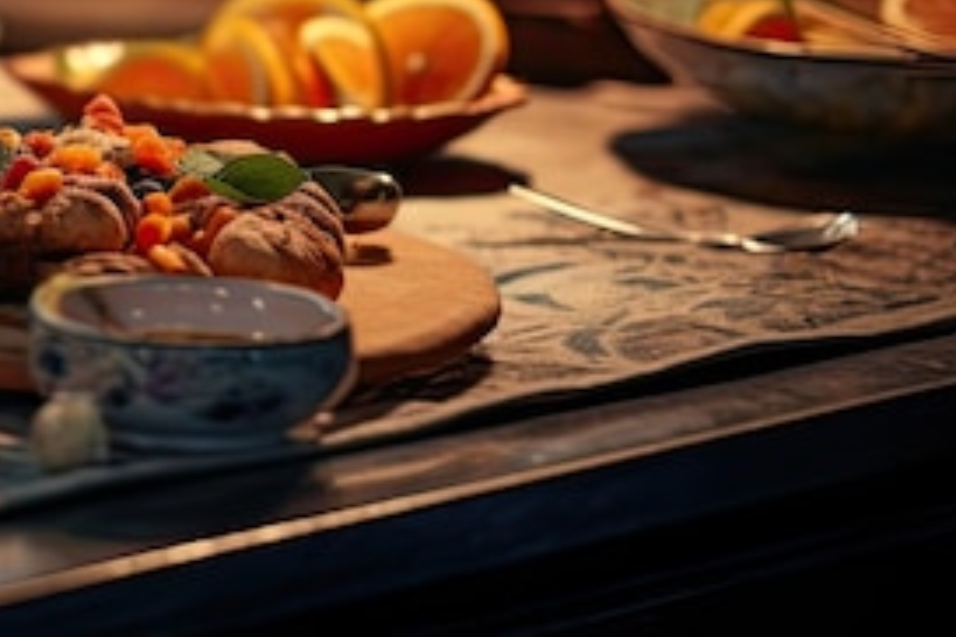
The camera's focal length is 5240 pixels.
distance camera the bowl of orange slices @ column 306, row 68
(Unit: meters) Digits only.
2.245
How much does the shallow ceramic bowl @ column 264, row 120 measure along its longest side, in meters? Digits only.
0.217
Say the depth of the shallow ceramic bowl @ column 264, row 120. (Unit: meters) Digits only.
2.175
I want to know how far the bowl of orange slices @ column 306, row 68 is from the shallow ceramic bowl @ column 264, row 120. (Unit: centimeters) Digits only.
7.6
